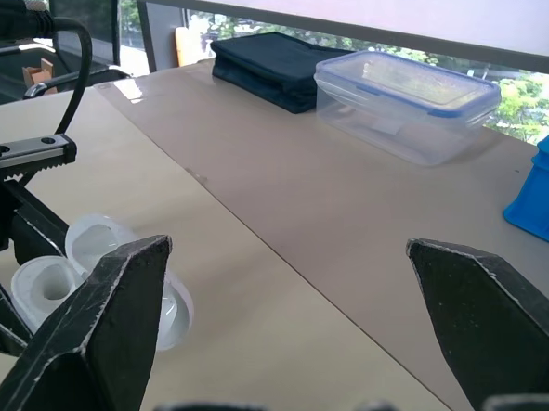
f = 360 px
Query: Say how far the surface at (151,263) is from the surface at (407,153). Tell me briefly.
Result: 44 cm
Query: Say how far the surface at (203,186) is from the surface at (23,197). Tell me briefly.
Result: 26 cm
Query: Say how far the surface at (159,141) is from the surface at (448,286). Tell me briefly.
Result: 47 cm
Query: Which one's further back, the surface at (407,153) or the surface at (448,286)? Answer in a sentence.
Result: The surface at (407,153) is further.
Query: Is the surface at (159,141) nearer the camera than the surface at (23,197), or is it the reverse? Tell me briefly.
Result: The surface at (23,197), I think.
